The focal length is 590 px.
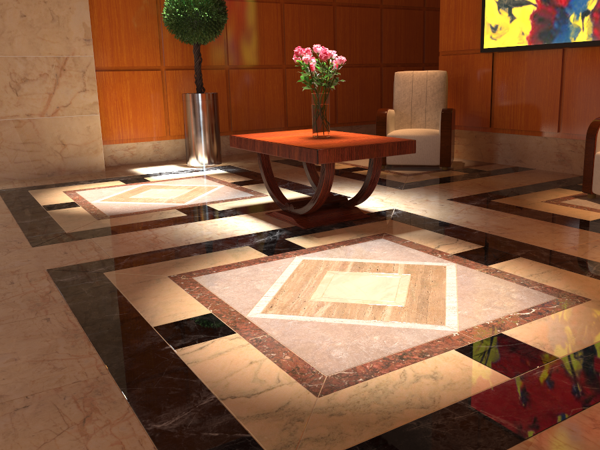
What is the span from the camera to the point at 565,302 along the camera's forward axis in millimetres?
2410

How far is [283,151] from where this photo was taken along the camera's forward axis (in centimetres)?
357

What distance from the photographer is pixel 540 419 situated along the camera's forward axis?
1.62 meters

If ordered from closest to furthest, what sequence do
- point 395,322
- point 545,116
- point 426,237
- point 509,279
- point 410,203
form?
point 395,322 → point 509,279 → point 426,237 → point 410,203 → point 545,116

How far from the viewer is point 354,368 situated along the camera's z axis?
1.93m

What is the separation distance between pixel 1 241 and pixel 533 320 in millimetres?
3031

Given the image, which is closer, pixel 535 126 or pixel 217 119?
pixel 535 126

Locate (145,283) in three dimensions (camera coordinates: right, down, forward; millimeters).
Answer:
(-724, 271, 2799)

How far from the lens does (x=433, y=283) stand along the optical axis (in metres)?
2.67

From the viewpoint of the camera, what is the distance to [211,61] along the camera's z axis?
7.03 meters

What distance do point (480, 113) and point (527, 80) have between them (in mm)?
665

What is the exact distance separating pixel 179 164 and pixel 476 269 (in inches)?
178

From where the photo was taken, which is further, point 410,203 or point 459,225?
point 410,203

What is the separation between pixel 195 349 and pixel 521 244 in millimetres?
1976

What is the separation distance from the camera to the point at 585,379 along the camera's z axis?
5.95 feet

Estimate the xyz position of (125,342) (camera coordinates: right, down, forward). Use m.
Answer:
(-0.63, 0.43, 2.18)

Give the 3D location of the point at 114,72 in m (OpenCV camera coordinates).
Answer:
(-2.04, -1.68, 6.49)

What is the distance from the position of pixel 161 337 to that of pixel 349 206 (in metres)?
2.01

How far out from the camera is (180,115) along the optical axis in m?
6.97

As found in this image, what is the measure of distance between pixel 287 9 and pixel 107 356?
6.24m

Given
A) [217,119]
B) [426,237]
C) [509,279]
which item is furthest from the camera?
[217,119]

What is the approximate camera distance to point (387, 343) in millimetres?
2094

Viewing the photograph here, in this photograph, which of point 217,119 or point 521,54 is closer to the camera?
point 521,54
